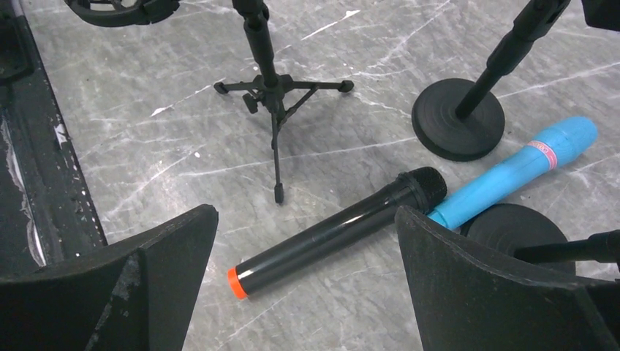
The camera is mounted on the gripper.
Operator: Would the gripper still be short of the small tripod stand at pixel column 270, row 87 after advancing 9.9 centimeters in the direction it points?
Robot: Yes
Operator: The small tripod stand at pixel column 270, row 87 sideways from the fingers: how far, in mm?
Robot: 41 millimeters to the left
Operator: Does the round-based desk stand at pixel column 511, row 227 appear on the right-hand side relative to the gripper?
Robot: Yes
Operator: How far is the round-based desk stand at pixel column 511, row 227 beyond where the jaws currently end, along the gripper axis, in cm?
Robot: ~9.0 centimeters
